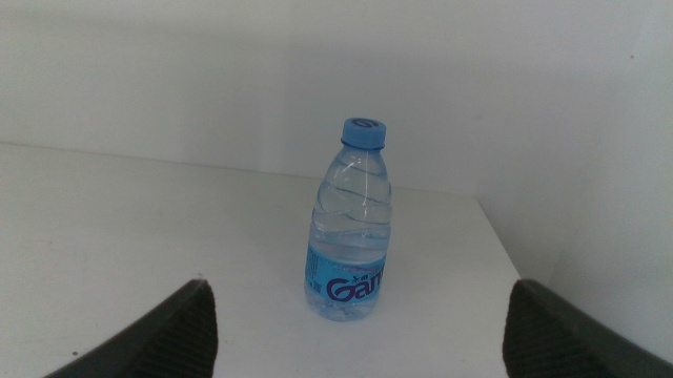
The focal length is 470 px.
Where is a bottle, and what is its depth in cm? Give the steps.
Pixel: (349, 234)
Opposite edges: (338, 321), (364, 119)
Span in pixels = sqrt((364 - 338)^2 + (321 - 119)^2) = 204 px
True span ≈ 16.4 cm
Depth = focal length * true span / span in pixels = 470 * 16.4 / 204 = 37.8 cm
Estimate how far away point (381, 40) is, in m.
0.57
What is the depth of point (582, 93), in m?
0.59
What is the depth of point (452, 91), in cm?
59.5
